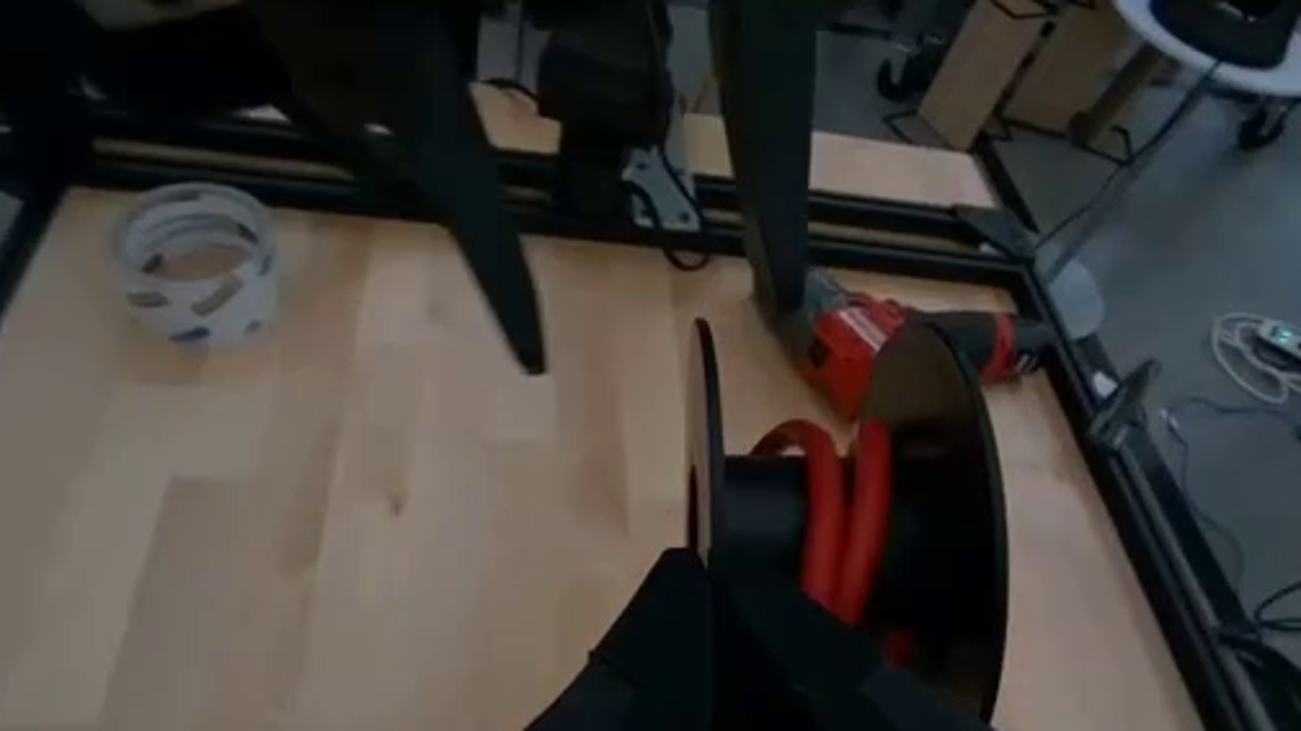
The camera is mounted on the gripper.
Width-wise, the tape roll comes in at 9.0 cm.
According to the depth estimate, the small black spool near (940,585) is 12.4 cm from the camera.
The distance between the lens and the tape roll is 53.8 cm.
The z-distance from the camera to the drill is 55.6 cm.
